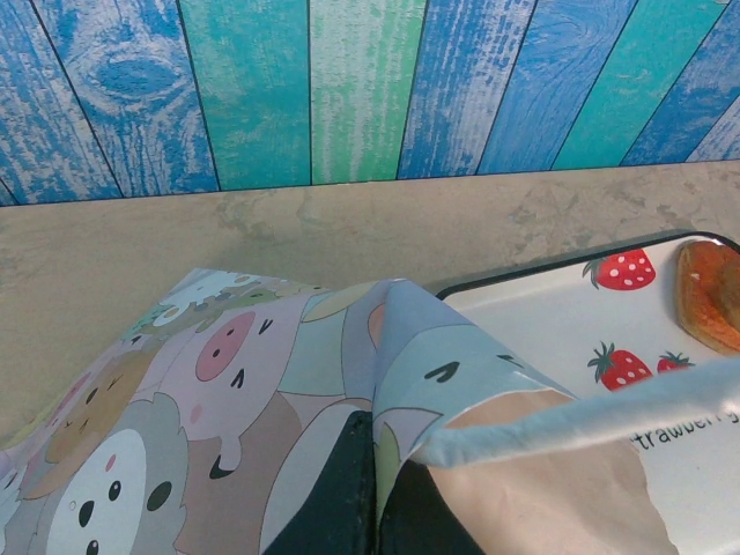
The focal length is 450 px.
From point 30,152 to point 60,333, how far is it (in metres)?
0.172

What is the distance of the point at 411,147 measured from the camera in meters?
0.472

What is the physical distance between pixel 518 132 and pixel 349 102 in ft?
0.623

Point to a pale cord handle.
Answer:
(578,416)

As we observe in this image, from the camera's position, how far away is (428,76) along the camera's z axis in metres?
0.411

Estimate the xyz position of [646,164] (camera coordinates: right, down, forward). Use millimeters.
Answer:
(345, -142, 561)

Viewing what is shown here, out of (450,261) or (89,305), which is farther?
(450,261)

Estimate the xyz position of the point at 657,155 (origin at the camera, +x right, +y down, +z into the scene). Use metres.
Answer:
(0.351, -0.151, 0.550)

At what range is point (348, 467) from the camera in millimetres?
69

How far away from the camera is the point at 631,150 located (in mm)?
537

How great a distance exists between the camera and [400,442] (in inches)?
2.99

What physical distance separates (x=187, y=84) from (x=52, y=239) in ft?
0.603

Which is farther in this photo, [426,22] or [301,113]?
[301,113]

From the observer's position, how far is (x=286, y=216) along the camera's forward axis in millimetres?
439

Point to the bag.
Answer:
(451, 364)

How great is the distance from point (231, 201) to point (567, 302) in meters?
0.332

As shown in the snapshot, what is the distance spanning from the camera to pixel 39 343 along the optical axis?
0.345 m

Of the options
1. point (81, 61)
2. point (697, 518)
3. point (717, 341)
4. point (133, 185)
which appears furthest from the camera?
point (133, 185)

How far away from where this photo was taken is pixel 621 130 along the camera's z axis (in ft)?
1.660
